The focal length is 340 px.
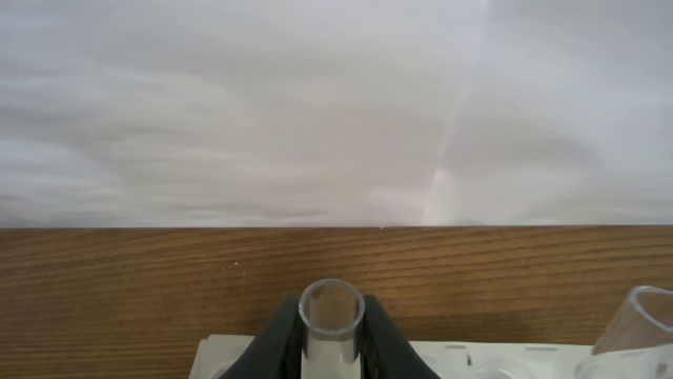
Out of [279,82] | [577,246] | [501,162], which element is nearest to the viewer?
[279,82]

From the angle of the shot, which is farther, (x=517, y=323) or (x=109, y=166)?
(x=109, y=166)

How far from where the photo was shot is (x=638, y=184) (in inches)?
10.76

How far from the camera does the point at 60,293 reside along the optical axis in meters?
0.242

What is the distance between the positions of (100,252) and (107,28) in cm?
17.1

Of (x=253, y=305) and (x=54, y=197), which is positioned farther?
(x=54, y=197)

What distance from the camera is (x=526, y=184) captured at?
10.70 inches

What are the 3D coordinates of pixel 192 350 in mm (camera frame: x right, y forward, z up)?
(-85, 213, -100)

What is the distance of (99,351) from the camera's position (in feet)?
0.692

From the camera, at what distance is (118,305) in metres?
0.235

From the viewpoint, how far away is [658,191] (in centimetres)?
27.7

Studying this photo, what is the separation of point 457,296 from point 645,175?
0.182 metres

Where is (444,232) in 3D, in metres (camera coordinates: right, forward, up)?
(0.099, 0.291, -0.036)

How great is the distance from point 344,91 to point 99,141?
0.177 m

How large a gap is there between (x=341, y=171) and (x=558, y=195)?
18.3cm

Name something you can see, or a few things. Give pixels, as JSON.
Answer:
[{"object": "tube", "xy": [331, 306]}]

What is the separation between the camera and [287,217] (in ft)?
0.955

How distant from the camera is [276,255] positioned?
10.64 inches
